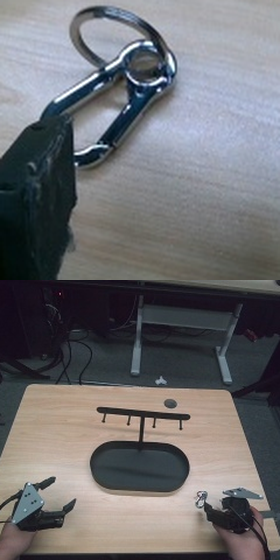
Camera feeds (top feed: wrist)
(1) How far off is the clip at (112, 98) from whoever took this picture?
[a] 21 in
[b] 42 in
[c] 11 in
[d] 5 in
Solution: [d]
(2) Based on this photo, what's the distance between the surface at (155, 167) and the clip at (112, 98)?
[a] 2 in
[b] 1 in
Solution: [b]
(3) Depth to the surface at (12, 30), please.
[a] 6 in
[b] 11 in
[c] 2 in
[d] 3 in
Solution: [a]
